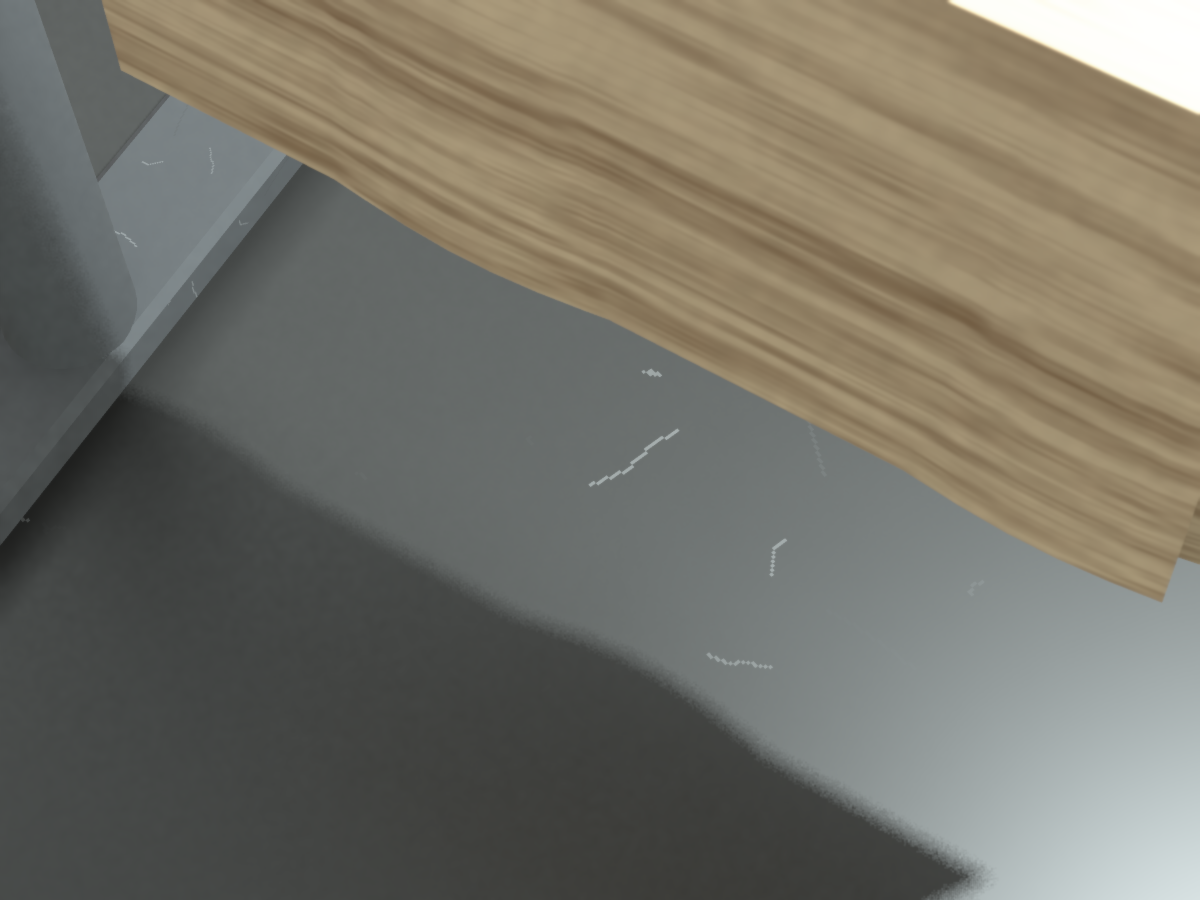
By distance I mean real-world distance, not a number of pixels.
How far off is point (81,97) from point (332,206)? -> 6.1 cm
i need the depth for point (532,585) -> 51.2 cm
Estimate the camera's range to point (754,401). -> 53.0 cm
Point (308,422) to point (754,401), how far? -> 8.7 cm
Measure how far point (532,585) and point (336,23) are from each other. -> 18.8 cm
